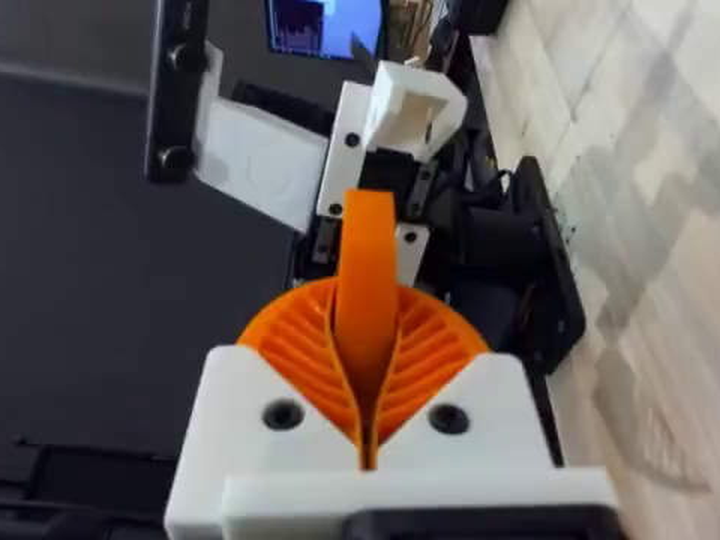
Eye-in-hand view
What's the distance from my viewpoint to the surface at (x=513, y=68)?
Roughly 23.9 inches.
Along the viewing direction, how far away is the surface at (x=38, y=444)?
Roughly 71.8 inches.
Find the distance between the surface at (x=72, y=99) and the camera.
I'd say 127.8 inches.
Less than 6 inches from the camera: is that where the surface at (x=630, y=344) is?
No.
